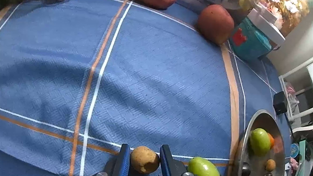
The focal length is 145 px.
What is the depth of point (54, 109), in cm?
11.9
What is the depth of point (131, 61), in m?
0.161
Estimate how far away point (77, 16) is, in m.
0.156
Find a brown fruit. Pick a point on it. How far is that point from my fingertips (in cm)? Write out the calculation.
Where the fingertips would meet: at (142, 147), depth ≈ 13.1 cm
Brown fruit: at (144, 159), depth ≈ 11.0 cm
Forward = object depth - fingertip depth = 11.0 - 13.1 = -2.1 cm
Right of the fingertips ≈ 0.2 cm
Down from the fingertips ≈ 0.4 cm
Total distance = √(forward² + right² + down²) = √((-2.1)² + 0.2² + 0.4²) = 2.1 cm
